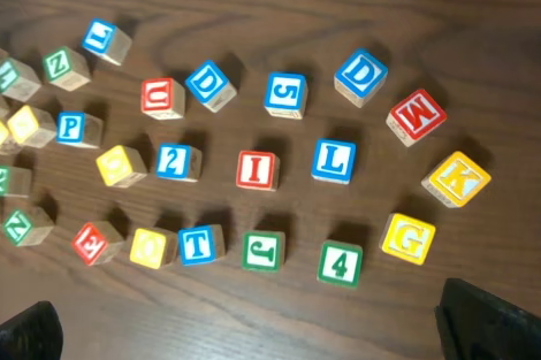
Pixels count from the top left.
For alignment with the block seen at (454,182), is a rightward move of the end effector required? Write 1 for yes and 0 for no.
1
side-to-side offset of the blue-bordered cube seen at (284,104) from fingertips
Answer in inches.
right 1.5 inches
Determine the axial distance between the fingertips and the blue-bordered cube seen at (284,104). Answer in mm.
approximately 235 millimeters
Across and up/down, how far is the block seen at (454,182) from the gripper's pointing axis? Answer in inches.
right 6.2 inches and down 1.5 inches
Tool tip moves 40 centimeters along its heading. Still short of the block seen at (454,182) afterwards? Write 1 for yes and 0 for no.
0
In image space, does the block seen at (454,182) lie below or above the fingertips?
above
